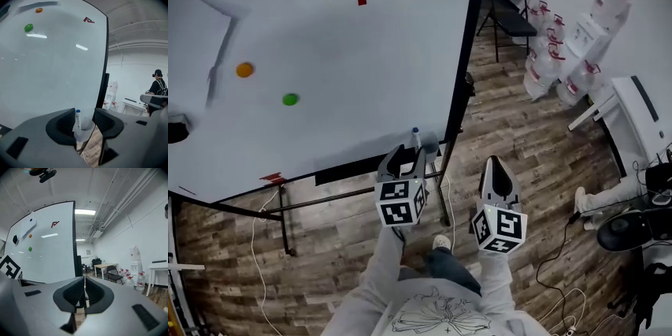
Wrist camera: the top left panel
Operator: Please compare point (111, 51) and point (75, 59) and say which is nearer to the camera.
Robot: Depth-wise, of point (111, 51) and point (75, 59), the nearer is point (75, 59).
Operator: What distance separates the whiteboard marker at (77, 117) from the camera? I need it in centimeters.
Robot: The distance from the camera to the whiteboard marker at (77, 117) is 17.4 cm.
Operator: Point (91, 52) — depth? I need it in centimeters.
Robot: Point (91, 52) sits 18.1 cm from the camera.
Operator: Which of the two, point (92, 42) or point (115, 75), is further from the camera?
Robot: Between point (92, 42) and point (115, 75), the object deeper in the scene is point (115, 75).
